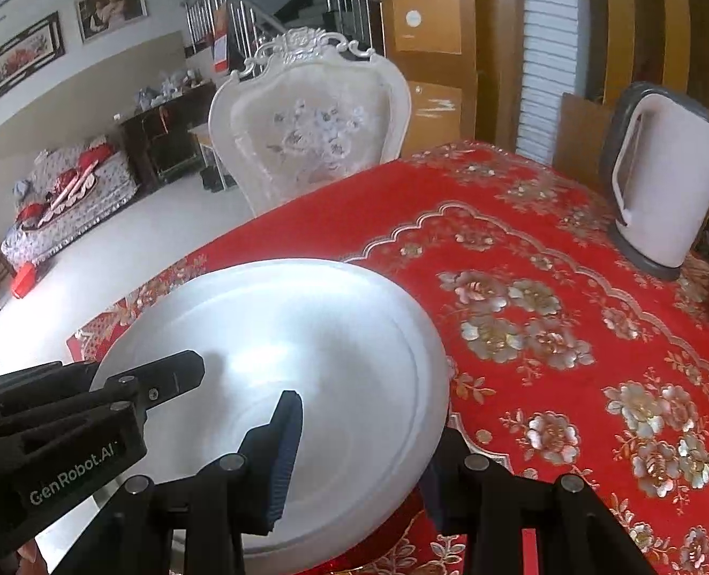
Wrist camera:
(1) How far off is the spot at pixel (271, 205) from whoever took this picture, in millimeters? Return JSON.
Solution: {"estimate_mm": 817}
(2) How far is the spot at pixel (437, 51) from me, looking through this camera, in millimeters? Return JSON.
Solution: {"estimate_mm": 863}
(3) Is the spot at pixel (480, 259) more distant from the camera than 800 millimeters? Return JSON.
Solution: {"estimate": false}
(4) Report the depth value at the spot at pixel (518, 346). In millimeters, please. Return JSON.
Solution: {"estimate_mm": 261}
(5) depth check: the spot at pixel (239, 330) beyond the spot at pixel (110, 191)? Return JSON.
Solution: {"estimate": false}
